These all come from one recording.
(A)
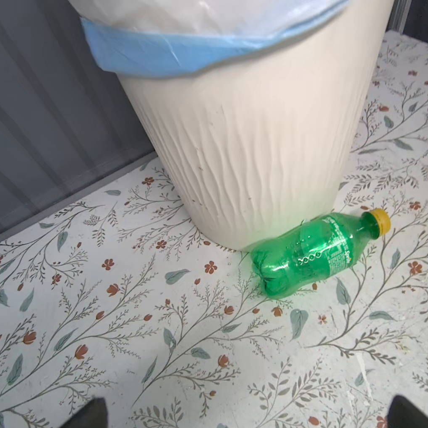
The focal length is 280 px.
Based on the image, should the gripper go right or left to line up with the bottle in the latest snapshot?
Right
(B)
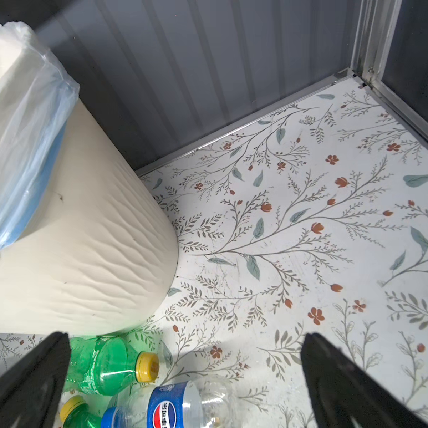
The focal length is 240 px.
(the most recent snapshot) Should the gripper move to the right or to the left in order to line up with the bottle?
Left
